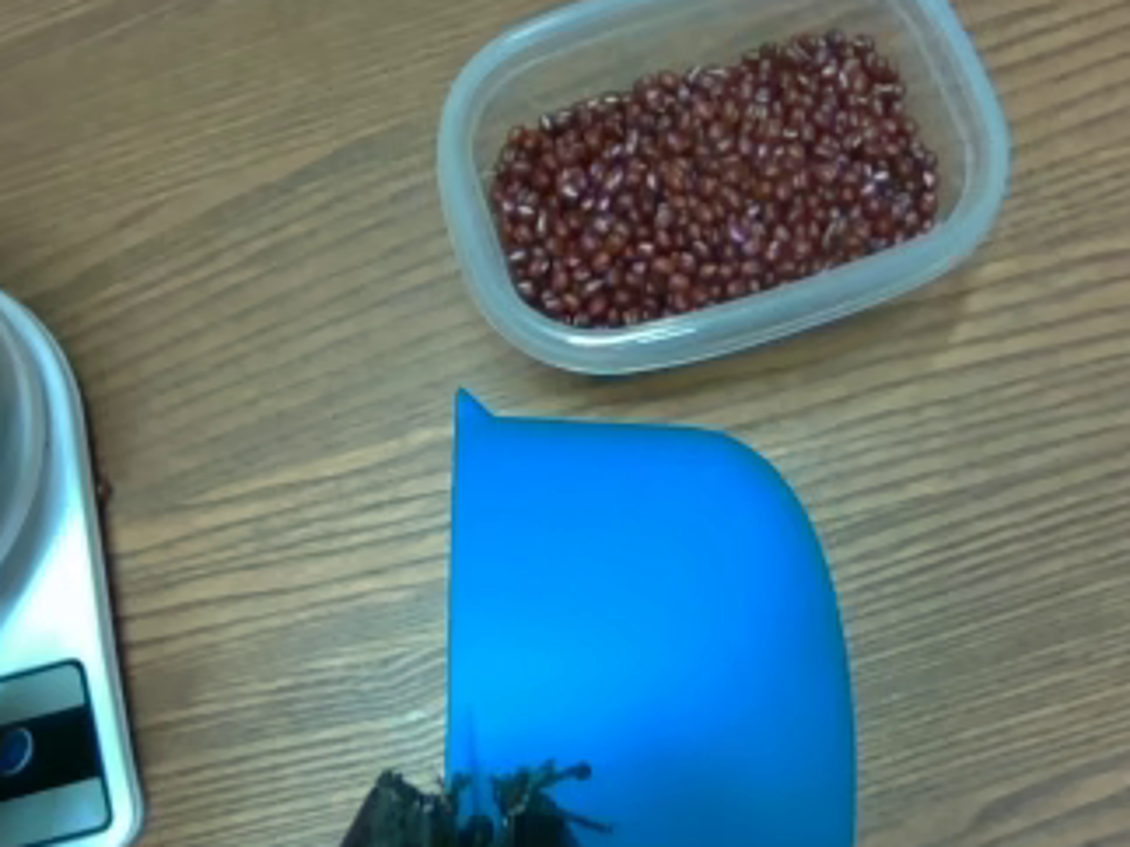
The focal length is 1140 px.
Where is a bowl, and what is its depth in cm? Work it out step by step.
Position in the image: (683, 19)
Opposite edges: (452, 240), (985, 72)
Size in pixels = √((985 − 452)² + (240 − 72)²) = 559 px
Real size ≈ 16.2 cm
Distance from the camera = focal length × real size / size in pixels = 1140 × 16.2 / 559 = 33.0 cm
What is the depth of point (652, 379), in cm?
39.1
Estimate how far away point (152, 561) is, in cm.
39.7
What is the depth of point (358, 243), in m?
0.420
